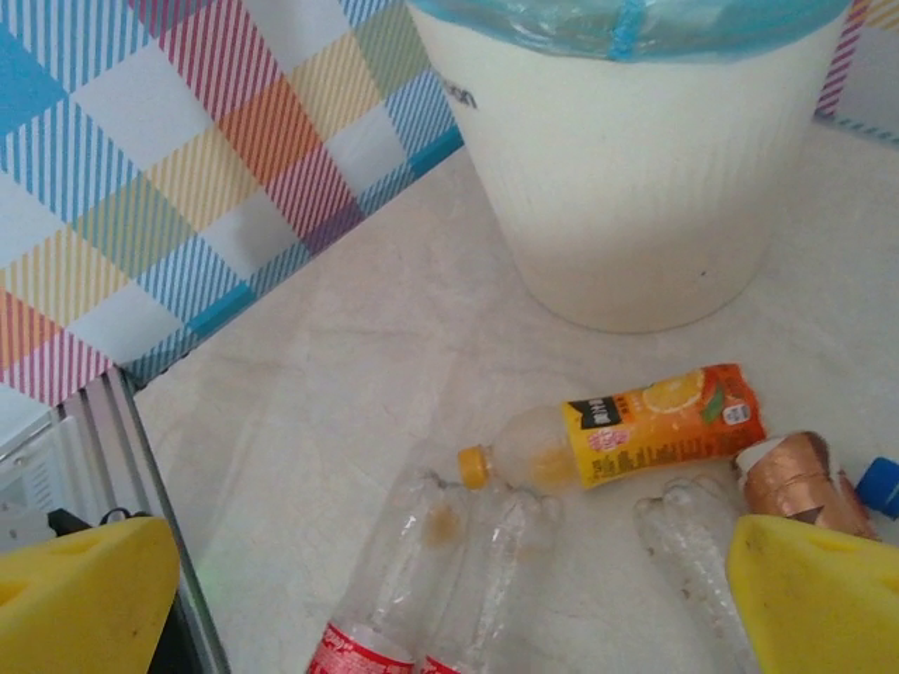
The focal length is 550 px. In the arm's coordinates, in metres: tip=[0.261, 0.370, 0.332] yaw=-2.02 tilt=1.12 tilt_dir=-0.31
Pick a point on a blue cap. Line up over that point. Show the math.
Blue cap: pixel (880, 485)
Going straight down, the gripper lands: below the picture
Offset right in the picture: about 0.181 m
Offset up in the picture: about 0.094 m
Picture right, in the arm's axes = (cos(yaw), sin(yaw)) = (cos(-2.02), sin(-2.02)) = (-0.434, -0.901)
Picture up, in the arm's axes = (-sin(yaw), cos(yaw)) = (0.901, -0.434)
Move = offset right * picture right + offset up * picture up = 0.181 * (-0.434, -0.901) + 0.094 * (0.901, -0.434) = (0.006, -0.204) m
Target = tip + move = (0.261, 0.370) + (0.006, -0.204) = (0.267, 0.166) m
Distance to move = sqrt(0.006^2 + (-0.204)^2) = 0.204 m
Already lined up (within 0.02 m)? 0.204 >= 0.02, so no
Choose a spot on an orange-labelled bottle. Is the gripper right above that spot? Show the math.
Orange-labelled bottle: pixel (639, 427)
Going straight down, the gripper lands: below the picture
Offset right in the picture: about 0.057 m
Offset up in the picture: about 0.141 m
Picture right, in the arm's axes = (cos(yaw), sin(yaw)) = (cos(-2.02), sin(-2.02)) = (-0.434, -0.901)
Picture up, in the arm's axes = (-sin(yaw), cos(yaw)) = (0.901, -0.434)
Move = offset right * picture right + offset up * picture up = 0.057 * (-0.434, -0.901) + 0.141 * (0.901, -0.434) = (0.102, -0.113) m
Target = tip + move = (0.261, 0.370) + (0.102, -0.113) = (0.363, 0.257) m
Distance to move = sqrt(0.102^2 + (-0.113)^2) = 0.152 m
Lined up (within 0.02 m)? 0.152 >= 0.02, so no
